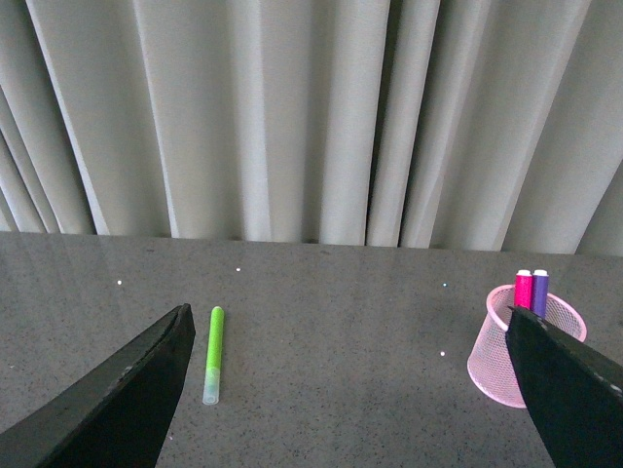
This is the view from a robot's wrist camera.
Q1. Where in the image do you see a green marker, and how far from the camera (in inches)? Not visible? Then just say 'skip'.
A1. (212,353), 17.1 inches

